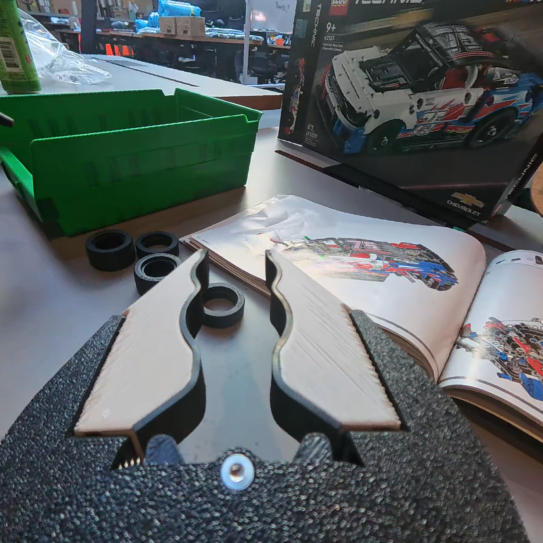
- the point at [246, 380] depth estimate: 20 centimeters
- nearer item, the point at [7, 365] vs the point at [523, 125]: the point at [7, 365]
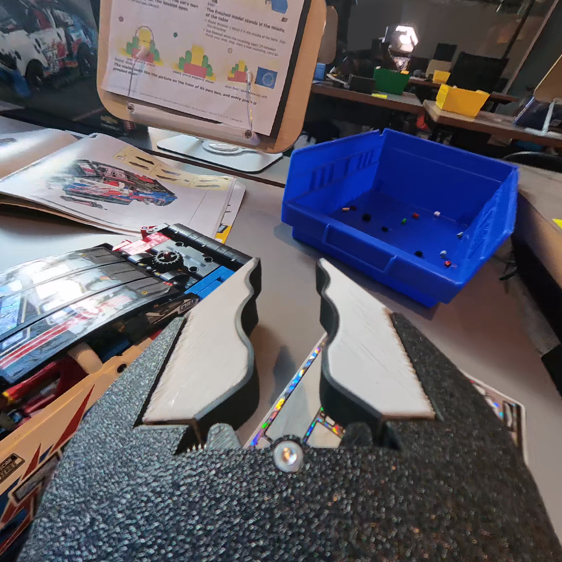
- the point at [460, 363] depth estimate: 23 centimeters
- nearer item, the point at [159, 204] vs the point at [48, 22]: the point at [159, 204]
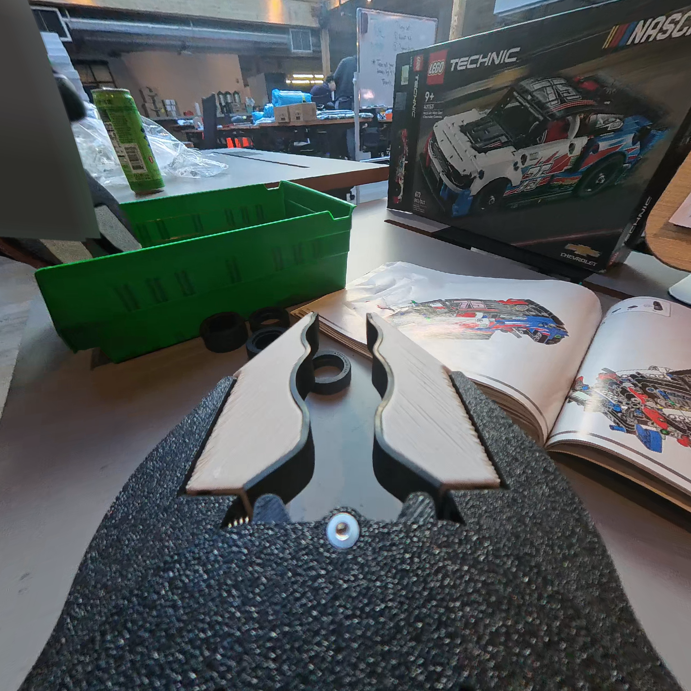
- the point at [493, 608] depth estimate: 4 centimeters
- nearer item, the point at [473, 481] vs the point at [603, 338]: the point at [473, 481]
